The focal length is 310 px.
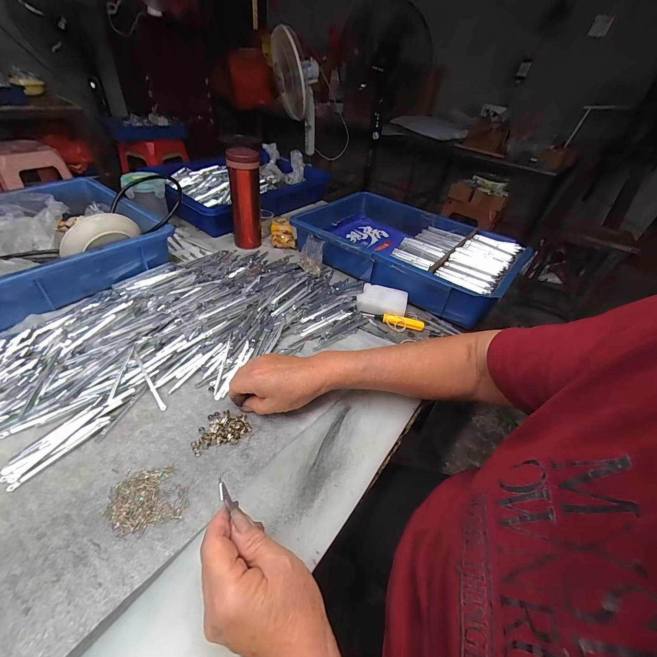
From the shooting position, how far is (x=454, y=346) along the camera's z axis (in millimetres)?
339

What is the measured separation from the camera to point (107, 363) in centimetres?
38.2

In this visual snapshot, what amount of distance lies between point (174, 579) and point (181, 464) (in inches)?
3.81

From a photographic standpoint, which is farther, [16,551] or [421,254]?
[421,254]

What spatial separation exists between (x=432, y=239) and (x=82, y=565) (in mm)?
696

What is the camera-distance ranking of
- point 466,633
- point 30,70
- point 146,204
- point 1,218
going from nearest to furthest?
point 466,633 → point 1,218 → point 146,204 → point 30,70

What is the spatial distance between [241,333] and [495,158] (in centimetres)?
162.9

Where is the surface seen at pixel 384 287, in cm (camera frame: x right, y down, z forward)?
(10.1, -7.4, 55.2)

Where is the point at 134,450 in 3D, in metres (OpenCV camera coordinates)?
(-0.204, 0.128, 0.322)

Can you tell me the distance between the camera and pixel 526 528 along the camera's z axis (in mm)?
208

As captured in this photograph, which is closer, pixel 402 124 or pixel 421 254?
pixel 421 254

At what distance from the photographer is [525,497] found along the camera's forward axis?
21.4 cm

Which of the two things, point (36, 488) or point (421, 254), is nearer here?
point (36, 488)

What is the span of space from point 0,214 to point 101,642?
22.78 inches

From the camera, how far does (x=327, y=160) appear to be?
203.0cm

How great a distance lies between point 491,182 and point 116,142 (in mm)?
1905

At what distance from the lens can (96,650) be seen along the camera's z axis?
8.39 inches

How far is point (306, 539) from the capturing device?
0.271 meters

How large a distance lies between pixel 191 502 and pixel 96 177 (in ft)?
7.149

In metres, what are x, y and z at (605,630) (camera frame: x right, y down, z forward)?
(0.137, 0.150, 0.152)

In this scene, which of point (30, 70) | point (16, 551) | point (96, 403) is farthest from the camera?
point (30, 70)

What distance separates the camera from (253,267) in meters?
0.557

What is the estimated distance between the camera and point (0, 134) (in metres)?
1.443
